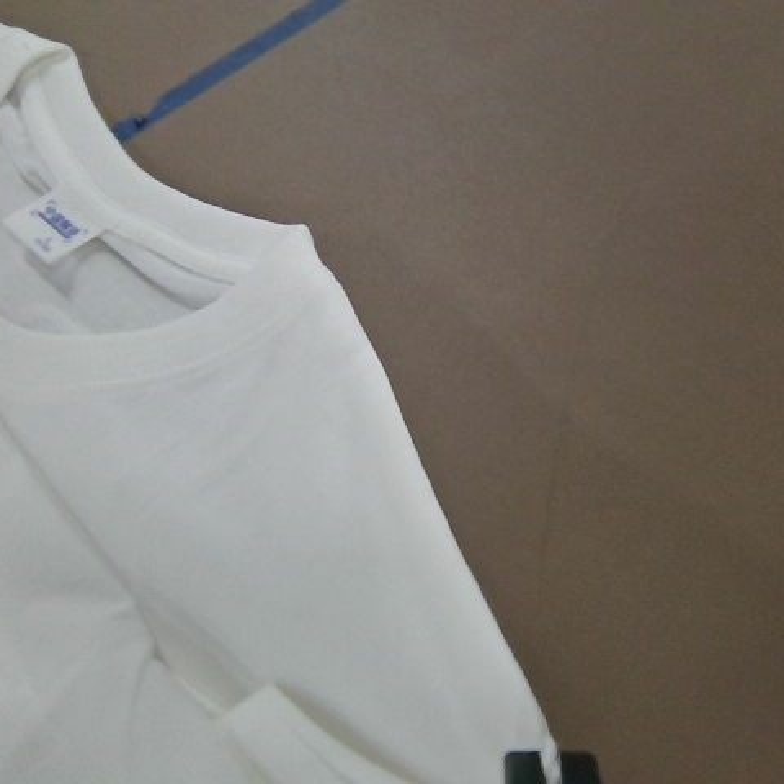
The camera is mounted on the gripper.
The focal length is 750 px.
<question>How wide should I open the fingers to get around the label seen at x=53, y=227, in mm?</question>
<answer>Somewhere near 24mm.</answer>
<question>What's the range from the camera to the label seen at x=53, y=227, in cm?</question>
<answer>Roughly 28.7cm.</answer>
